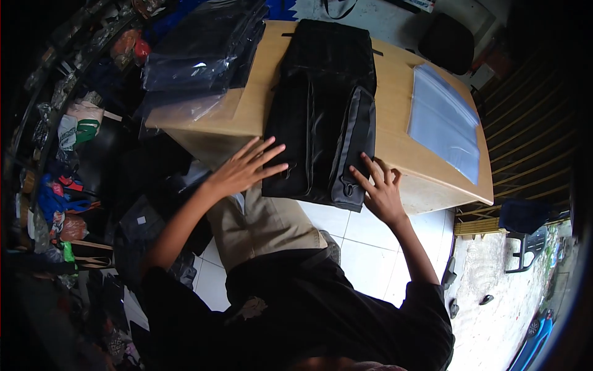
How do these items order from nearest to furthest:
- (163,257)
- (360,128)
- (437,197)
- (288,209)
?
(163,257)
(360,128)
(288,209)
(437,197)

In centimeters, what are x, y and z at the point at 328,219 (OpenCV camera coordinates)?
(21.3, 15.7, 116.9)

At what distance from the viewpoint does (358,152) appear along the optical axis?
39.7cm

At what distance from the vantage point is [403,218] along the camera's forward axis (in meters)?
0.389

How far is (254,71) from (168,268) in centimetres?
55.1

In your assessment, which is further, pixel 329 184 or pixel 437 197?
pixel 437 197

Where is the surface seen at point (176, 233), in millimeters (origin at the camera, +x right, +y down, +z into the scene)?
(-250, 83, 344)

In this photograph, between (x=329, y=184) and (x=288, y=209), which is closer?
(x=329, y=184)

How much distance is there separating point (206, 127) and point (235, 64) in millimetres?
203

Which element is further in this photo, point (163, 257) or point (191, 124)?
point (191, 124)

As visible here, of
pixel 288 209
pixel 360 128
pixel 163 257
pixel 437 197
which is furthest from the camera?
pixel 437 197

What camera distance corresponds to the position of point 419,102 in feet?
1.452

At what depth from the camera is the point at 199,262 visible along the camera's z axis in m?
1.112

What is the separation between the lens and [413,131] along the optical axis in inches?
16.93

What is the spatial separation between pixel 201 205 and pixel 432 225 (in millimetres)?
1472

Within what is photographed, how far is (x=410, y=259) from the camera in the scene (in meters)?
0.372

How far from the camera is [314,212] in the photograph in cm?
120.3

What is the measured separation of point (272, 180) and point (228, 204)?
12.79 inches

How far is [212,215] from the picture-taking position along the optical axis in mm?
654

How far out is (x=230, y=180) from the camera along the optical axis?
0.383m

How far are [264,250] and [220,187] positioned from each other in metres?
0.211

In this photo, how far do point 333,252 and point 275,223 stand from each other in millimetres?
240

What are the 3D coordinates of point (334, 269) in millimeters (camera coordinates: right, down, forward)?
(100, 190, 451)
